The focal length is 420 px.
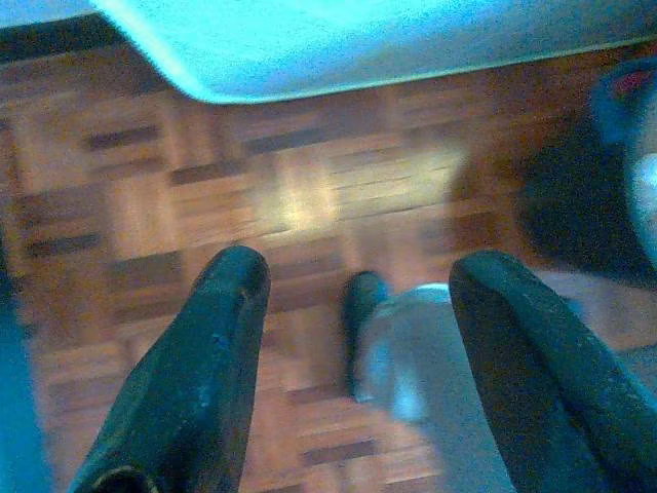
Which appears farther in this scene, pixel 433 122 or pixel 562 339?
pixel 433 122

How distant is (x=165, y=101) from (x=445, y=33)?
16.05 inches

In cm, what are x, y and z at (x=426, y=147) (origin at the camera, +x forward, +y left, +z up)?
(63.5, -14.4, 14.8)

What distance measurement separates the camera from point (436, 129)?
2.078 feet

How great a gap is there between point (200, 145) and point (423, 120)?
338 mm

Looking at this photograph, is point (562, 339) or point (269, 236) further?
point (269, 236)

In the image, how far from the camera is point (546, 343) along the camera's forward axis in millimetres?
64

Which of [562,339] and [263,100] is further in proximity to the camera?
[263,100]

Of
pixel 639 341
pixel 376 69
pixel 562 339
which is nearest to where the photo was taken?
pixel 562 339

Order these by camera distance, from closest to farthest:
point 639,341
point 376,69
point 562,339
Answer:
point 562,339 < point 376,69 < point 639,341

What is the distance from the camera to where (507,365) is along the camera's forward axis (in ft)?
0.242

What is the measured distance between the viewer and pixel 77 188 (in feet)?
2.106

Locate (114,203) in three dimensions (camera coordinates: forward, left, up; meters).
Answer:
(0.641, 0.331, 0.064)

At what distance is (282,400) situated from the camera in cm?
64.7

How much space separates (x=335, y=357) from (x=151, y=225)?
1.135 ft

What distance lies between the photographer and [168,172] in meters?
0.636

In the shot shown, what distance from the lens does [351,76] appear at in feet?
1.919

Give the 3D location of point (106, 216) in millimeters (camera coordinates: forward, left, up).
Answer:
(642, 344, 45)

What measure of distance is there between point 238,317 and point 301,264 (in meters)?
0.571

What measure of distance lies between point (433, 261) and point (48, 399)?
0.631 m

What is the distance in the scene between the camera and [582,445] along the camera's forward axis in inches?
2.21

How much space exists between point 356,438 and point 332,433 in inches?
1.53

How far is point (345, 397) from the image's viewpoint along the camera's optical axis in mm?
646
